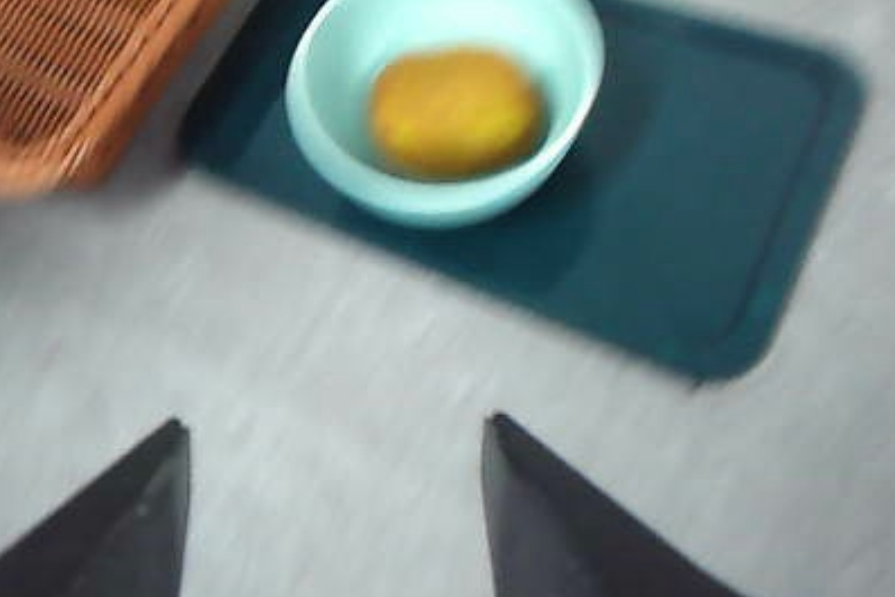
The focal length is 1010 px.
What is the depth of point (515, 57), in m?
0.42
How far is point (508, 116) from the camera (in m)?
0.40
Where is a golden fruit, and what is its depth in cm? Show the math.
Location: (454, 111)
Opposite edges: (368, 114), (544, 114)
Size in pixels = 544 - 368 = 176 px
Physical size ≈ 7.1 cm
Depth = focal length · physical size / size in pixels = 1010 · 7.1 / 176 = 40.7 cm
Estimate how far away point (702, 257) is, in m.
0.40
